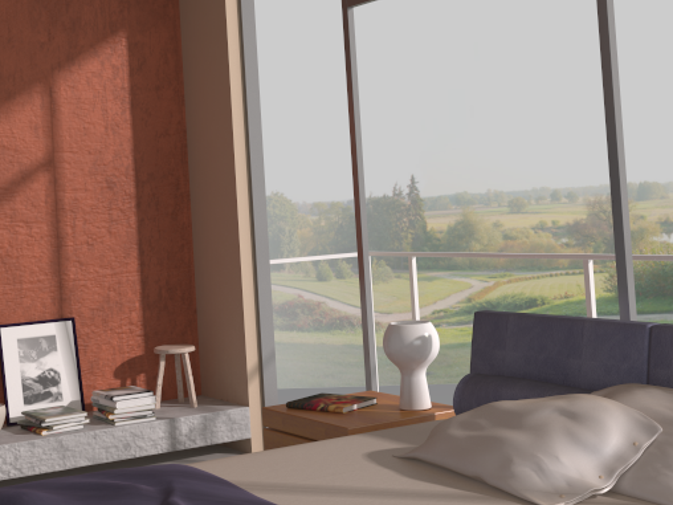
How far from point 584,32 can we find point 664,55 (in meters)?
1.52

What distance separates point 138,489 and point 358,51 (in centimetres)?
2055

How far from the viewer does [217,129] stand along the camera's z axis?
6.80 metres

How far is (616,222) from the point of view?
452cm

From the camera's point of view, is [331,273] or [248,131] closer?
[248,131]

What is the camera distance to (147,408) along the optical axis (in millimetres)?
6414

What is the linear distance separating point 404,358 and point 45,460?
231 cm

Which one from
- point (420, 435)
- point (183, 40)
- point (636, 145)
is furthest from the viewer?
point (636, 145)

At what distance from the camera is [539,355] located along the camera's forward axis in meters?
4.28

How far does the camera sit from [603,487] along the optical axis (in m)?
3.33

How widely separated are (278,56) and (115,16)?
16.9 m

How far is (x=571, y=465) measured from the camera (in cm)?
338

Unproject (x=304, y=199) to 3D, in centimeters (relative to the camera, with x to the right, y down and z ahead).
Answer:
(-66, -107, 2367)

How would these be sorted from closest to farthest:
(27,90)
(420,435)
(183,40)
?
(420,435) → (27,90) → (183,40)

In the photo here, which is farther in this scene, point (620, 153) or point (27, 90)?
point (27, 90)

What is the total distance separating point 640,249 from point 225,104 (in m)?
17.7

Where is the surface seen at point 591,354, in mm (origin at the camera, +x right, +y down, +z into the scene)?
(847, 335, 4088)

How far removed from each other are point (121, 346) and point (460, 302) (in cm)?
1701

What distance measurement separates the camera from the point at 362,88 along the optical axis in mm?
23454

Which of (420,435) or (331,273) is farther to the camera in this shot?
(331,273)

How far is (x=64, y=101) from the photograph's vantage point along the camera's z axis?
667 cm

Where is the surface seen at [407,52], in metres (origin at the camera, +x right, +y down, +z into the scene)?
(1.41, -3.97, 23.33)

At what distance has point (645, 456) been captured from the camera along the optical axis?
11.1 feet
